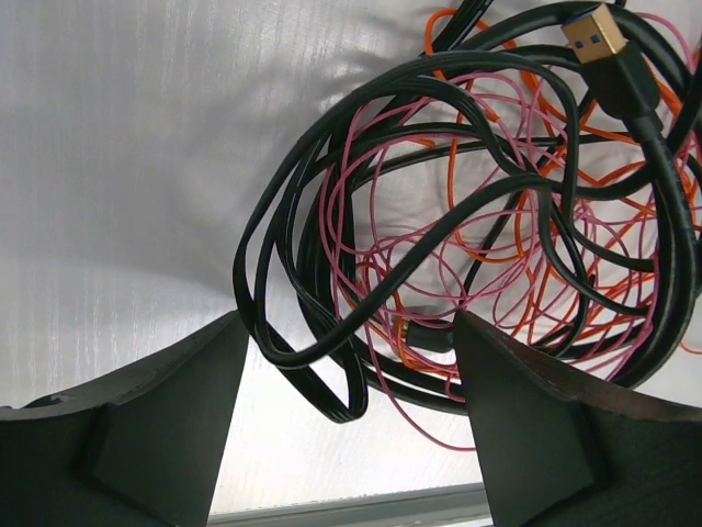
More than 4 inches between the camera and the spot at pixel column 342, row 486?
yes
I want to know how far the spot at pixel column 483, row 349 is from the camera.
about 4.6 inches
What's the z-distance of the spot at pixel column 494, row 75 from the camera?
about 5.5 inches
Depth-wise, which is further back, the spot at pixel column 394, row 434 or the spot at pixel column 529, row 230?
the spot at pixel column 394, row 434
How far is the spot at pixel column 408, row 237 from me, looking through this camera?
about 6.5 inches
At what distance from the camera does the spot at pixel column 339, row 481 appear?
about 9.0 inches
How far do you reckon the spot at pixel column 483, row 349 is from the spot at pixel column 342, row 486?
about 6.2 inches
